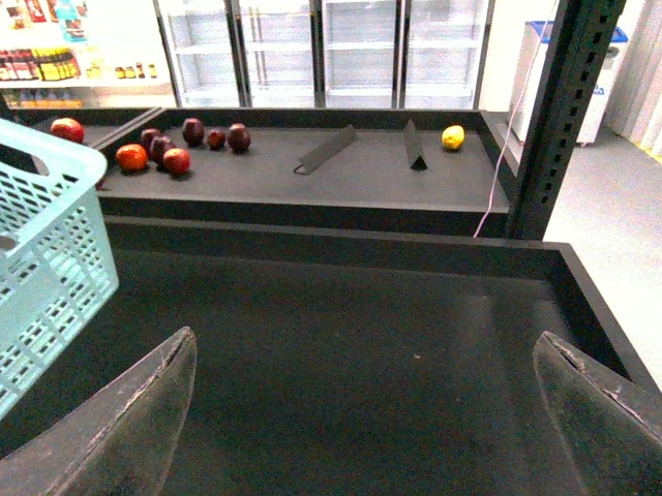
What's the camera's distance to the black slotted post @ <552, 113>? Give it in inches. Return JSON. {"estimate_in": 25.6}
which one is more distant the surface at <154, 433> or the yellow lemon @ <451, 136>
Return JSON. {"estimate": "yellow lemon @ <451, 136>"}
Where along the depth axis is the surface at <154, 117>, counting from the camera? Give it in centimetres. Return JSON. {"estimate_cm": 148.1}
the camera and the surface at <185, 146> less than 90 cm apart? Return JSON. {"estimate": false}
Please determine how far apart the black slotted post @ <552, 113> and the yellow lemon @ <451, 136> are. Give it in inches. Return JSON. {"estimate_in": 26.3}
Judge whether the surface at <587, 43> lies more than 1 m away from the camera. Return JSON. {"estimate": false}
